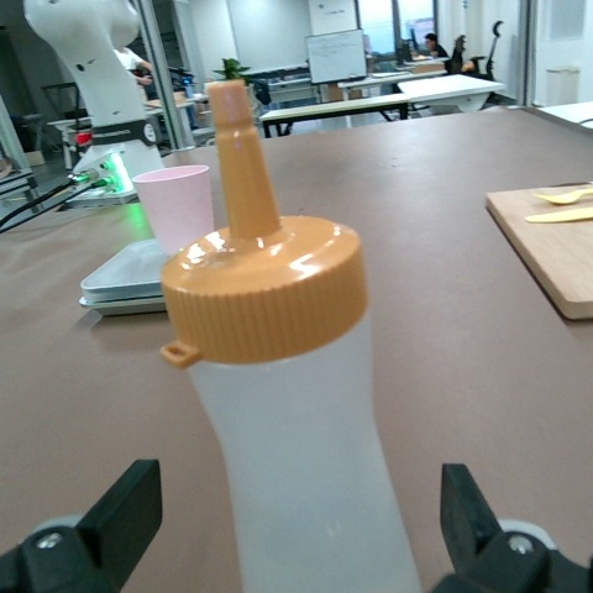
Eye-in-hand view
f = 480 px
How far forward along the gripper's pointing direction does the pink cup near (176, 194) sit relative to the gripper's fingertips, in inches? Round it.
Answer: 13
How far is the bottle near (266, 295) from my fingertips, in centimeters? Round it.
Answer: 9
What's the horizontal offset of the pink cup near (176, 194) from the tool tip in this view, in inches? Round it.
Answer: left: 6
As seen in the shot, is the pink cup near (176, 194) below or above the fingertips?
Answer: above
